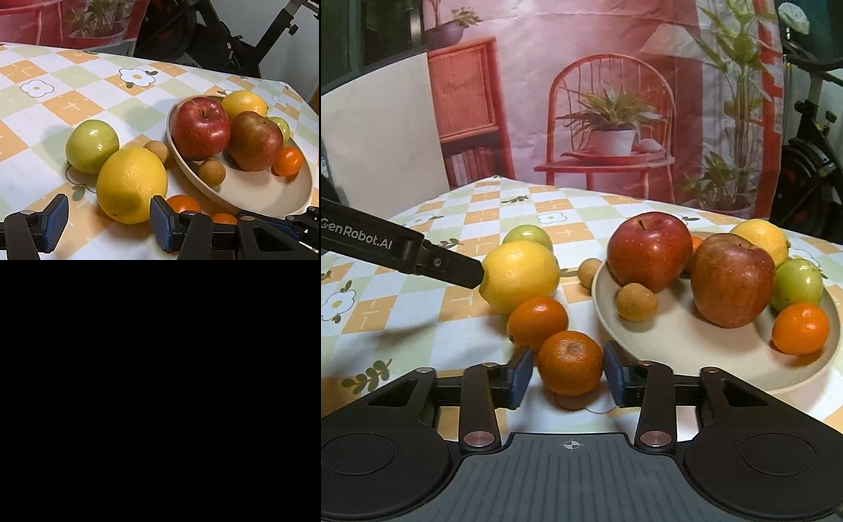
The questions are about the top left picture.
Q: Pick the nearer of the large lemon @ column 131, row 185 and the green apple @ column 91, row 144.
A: The large lemon
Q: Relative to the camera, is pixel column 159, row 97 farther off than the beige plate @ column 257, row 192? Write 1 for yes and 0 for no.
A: 1
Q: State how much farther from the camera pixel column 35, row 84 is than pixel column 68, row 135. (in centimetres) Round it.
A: 5 cm
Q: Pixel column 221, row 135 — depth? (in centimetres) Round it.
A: 25 cm
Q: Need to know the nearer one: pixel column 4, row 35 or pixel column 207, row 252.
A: Pixel column 207, row 252
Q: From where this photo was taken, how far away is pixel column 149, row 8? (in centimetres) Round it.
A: 131 cm
